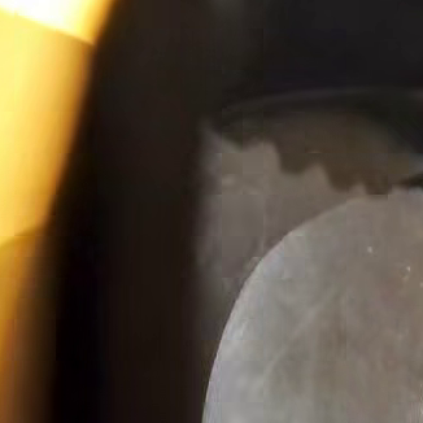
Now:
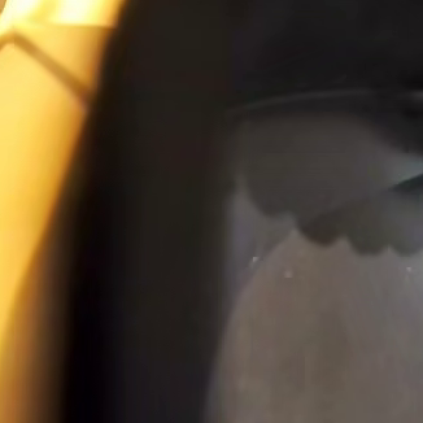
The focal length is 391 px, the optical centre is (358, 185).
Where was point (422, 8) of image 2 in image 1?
on the gripper
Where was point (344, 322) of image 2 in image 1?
moved
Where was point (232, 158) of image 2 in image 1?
moved
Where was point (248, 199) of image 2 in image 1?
moved
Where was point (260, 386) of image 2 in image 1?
moved
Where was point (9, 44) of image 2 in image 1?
out of view
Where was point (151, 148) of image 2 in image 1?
on the gripper
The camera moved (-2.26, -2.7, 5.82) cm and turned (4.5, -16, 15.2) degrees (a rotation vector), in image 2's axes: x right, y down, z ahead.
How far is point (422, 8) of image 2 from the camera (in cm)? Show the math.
Same point in image 1: it moves with the camera, so can't triangulate
Depth: about 6.0 cm
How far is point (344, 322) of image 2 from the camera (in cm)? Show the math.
Same point in image 1: it moved, so can't triangulate
Depth: about 7.2 cm
